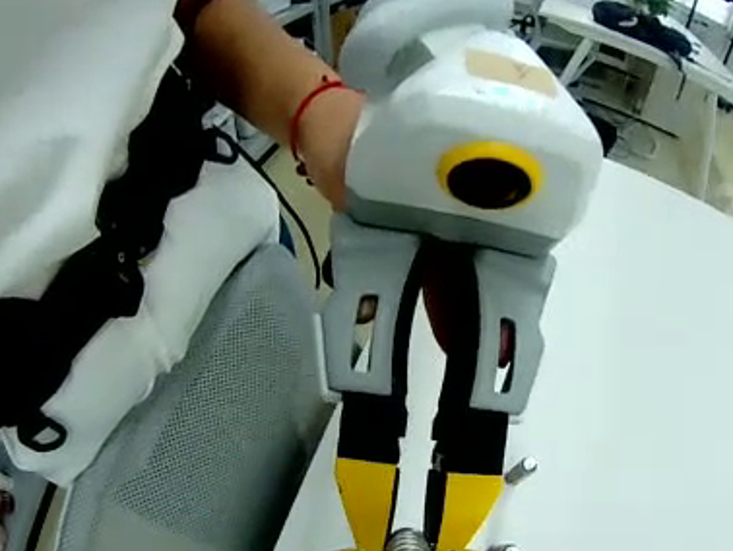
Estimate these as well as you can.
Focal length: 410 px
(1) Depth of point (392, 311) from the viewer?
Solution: Approximately 13.5 cm
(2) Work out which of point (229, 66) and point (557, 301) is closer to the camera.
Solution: Point (229, 66)
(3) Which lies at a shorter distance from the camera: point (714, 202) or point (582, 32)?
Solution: Point (582, 32)
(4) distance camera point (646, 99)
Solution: Approximately 219.9 cm
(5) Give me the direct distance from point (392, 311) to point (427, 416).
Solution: Approximately 28.8 cm
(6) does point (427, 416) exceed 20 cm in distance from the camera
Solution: Yep
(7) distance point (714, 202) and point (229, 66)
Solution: Approximately 266.0 cm
